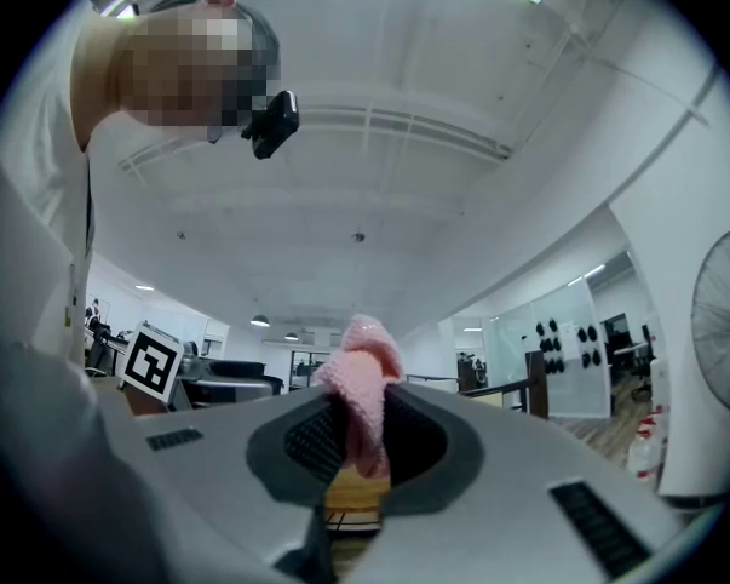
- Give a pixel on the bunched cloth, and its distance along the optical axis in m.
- (362, 393), 0.09 m
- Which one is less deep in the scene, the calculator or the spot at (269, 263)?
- The camera can't see the calculator from here.
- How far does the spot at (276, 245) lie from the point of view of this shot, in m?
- around 3.61 m
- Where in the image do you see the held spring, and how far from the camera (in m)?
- I can't see the held spring here.
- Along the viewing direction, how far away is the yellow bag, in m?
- This photo doesn't show any yellow bag.
